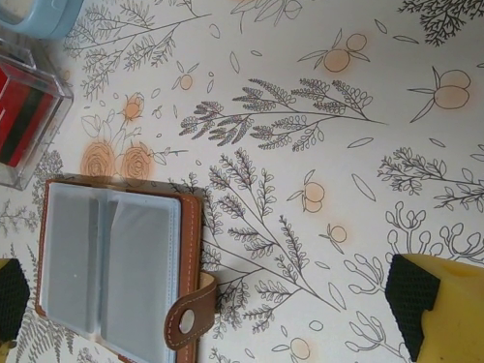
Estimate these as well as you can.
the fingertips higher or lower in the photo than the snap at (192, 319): higher
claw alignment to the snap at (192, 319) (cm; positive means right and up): (-0.6, -7.6)
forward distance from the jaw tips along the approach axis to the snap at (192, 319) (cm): 4.7
